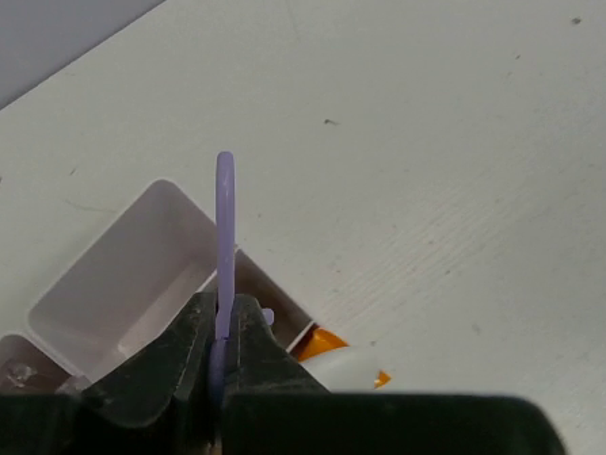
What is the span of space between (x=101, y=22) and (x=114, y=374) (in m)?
0.394

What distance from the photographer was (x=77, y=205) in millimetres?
383

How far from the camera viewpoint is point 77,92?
0.409 metres

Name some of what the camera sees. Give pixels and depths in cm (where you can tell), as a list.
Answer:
- orange tube [319,343]
- white compartmented box [128,278]: 29.0 cm

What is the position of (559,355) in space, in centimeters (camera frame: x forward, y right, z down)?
(36.3, 16.7, 8.4)

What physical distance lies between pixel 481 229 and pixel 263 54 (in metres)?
0.210

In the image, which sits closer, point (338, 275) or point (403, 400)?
point (403, 400)

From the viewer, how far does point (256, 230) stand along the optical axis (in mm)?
381

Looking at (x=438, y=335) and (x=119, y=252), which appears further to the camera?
(x=438, y=335)

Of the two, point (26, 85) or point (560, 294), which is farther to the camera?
point (26, 85)

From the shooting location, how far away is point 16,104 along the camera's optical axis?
405mm

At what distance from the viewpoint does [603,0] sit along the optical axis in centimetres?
44.1

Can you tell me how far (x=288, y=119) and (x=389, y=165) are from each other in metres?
0.083

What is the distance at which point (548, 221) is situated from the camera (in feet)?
1.277

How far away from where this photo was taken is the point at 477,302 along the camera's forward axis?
1.219 feet

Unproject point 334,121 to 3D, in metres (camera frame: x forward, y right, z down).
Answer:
(0.407, 0.022, -0.079)

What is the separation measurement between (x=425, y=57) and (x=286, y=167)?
5.45 inches

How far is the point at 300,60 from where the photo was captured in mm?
421
